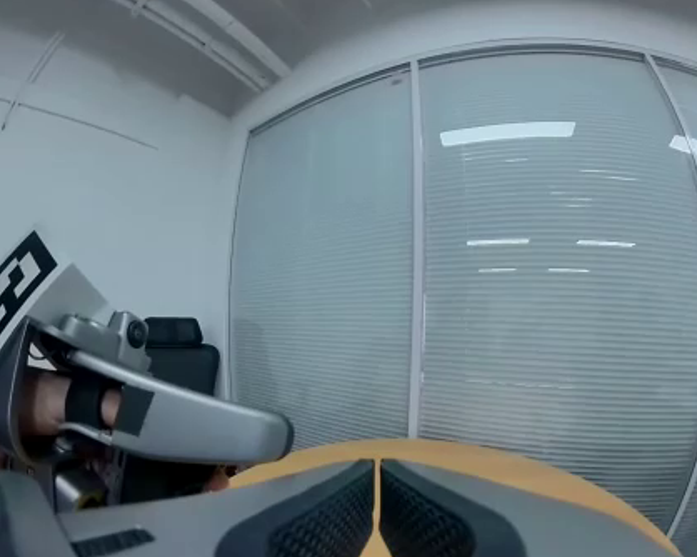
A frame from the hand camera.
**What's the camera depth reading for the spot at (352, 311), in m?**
About 0.989 m.

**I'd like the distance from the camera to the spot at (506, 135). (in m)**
About 0.797 m.

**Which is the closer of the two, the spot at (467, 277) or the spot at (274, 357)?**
The spot at (467, 277).

